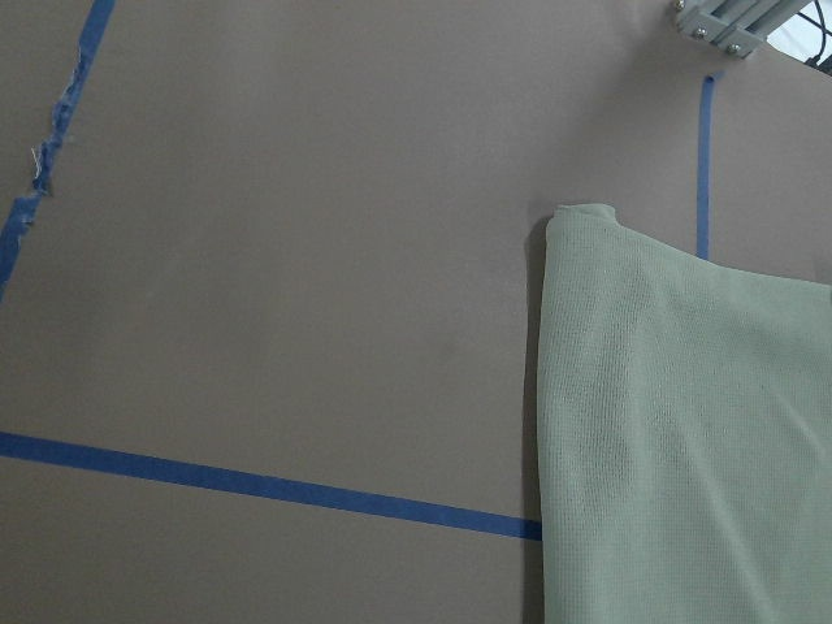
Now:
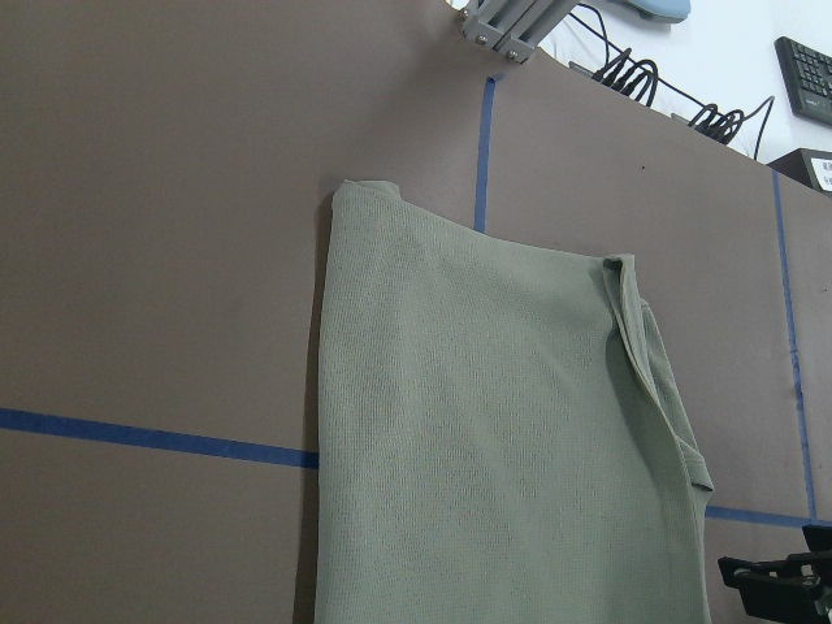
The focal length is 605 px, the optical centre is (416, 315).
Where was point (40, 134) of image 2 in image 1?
[251, 166]
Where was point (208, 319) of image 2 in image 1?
[423, 368]
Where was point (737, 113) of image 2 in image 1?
out of view
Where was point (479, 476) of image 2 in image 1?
[718, 554]
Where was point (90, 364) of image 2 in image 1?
[307, 422]
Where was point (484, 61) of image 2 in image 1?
[700, 58]
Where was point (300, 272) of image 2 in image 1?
[515, 312]
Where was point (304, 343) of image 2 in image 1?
[523, 395]
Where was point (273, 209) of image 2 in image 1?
[485, 241]
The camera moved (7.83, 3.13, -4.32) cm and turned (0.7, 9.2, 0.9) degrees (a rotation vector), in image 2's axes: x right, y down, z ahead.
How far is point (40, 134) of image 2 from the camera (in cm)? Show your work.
In image 1: (251, 166)
Lens distortion: small
With the camera's turn undone = (251, 166) rotated by (-0.7, -9.2, -0.9) degrees = (139, 169)
Shift in x = 139 - 40 = 99 px
Pixels from centre = 139 - 416 = -277 px
Depth = (focal length * move right - pixels from centre * move ahead) / shift = (605 * 7.83 - (-277) * (-4.32)) / 99 = (4737.15 - 1196.64) / 99 = 3540.51 / 99 = 35.8 cm
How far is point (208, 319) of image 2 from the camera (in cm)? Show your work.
In image 1: (423, 368)
Lens distortion: small
With the camera's turn undone = (423, 368) rotated by (-0.7, -9.2, -0.9) degrees = (326, 377)
Shift in x = 326 - 208 = 118 px
Pixels from centre = 326 - 416 = -90 px
Depth = (focal length * move right - pixels from centre * move ahead) / shift = (605 * 7.83 - (-90) * (-4.32)) / 118 = (4737.15 - 388.8) / 118 = 4348.35 / 118 = 36.9 cm
